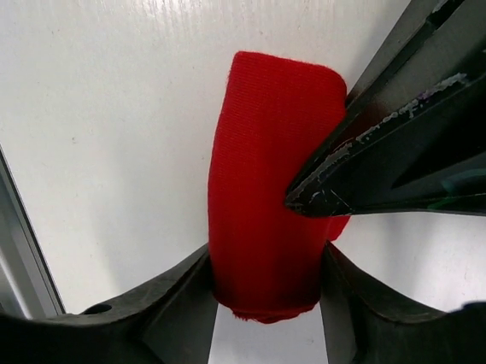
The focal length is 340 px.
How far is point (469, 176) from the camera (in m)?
0.091
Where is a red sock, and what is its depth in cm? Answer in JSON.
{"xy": [283, 106], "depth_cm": 10.9}
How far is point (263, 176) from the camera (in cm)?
11.4
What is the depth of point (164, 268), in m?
0.156
